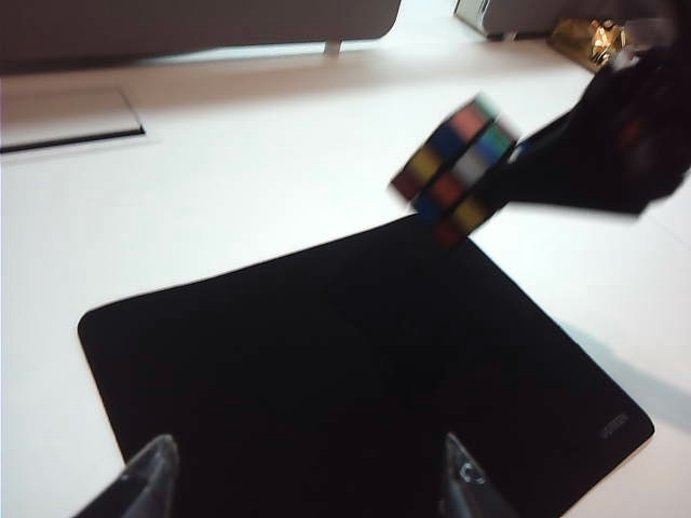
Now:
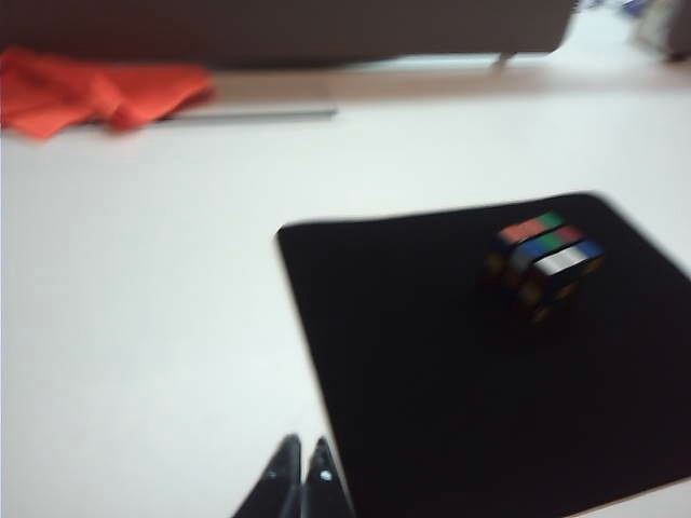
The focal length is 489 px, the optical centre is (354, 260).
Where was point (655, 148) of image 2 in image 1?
hidden
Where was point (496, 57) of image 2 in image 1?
[324, 45]
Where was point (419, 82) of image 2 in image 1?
[243, 80]
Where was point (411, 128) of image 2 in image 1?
[240, 144]
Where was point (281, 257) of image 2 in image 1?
[84, 357]
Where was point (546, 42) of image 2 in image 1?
[374, 29]
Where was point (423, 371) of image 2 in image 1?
[283, 482]
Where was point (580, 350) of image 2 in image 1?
[439, 407]
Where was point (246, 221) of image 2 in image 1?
[35, 310]
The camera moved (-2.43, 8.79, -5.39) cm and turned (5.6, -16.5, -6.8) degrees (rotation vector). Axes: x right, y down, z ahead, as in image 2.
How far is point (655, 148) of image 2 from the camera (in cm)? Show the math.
Match in image 1: hidden, so can't triangulate
Depth by eye ~ 64.1 cm
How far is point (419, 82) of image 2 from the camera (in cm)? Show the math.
Match in image 1: (243, 80)
Lens distortion: small
With the camera's turn undone = (243, 80) rotated by (-5.6, 16.5, 6.8) degrees = (405, 132)
Shift in y = 132 - 82 = 50 px
Pixels from centre = 132 - 260 = -128 px
Depth = (focal length * move down - pixels from centre * move ahead) / shift = (489 * 8.79 - (-128) * (-5.39)) / 50 = (4298.31 - 689.92) / 50 = 3608.39 / 50 = 72.2 cm
